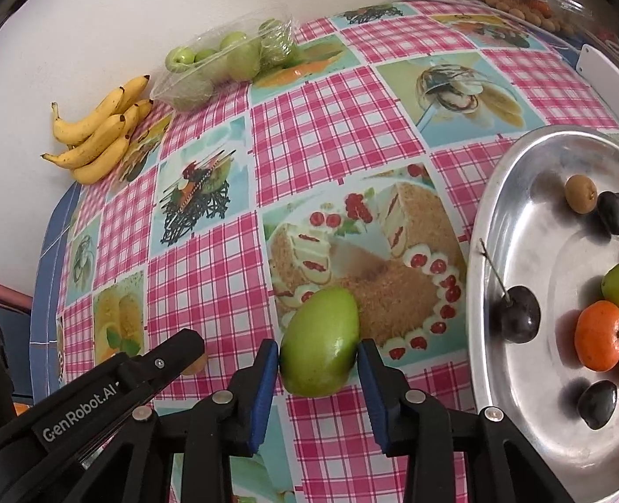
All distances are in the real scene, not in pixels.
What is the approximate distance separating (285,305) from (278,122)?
0.516 ft

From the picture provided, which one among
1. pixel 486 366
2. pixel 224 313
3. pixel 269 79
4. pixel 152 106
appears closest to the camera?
pixel 486 366

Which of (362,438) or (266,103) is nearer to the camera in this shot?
(362,438)

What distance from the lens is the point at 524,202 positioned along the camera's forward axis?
117 millimetres

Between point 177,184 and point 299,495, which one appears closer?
point 299,495

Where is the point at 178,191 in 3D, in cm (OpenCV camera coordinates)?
(-12.6, -6.0, 23.5)

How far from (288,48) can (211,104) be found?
11.2 cm

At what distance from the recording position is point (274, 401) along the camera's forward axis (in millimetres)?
139

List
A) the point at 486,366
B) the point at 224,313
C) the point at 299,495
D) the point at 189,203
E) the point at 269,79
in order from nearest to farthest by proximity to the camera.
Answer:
the point at 486,366 → the point at 299,495 → the point at 224,313 → the point at 189,203 → the point at 269,79

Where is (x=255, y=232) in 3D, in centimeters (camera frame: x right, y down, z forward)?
(-3.7, -1.3, 18.2)

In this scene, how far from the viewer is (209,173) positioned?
0.225m

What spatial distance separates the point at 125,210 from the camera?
26.8 centimetres

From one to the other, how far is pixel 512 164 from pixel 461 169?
0.143 ft

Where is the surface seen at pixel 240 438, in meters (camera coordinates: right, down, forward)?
(-0.020, 0.052, 0.061)

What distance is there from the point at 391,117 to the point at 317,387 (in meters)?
0.186

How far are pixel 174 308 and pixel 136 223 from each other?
0.126 m

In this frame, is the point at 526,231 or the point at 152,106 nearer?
the point at 526,231

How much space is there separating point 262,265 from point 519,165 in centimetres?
16.6

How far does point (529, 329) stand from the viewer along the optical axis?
9.0cm

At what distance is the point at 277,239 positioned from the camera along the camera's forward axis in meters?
0.174

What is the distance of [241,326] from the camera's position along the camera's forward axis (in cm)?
16.3

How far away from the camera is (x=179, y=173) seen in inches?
9.58

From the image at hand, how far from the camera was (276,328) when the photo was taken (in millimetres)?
155
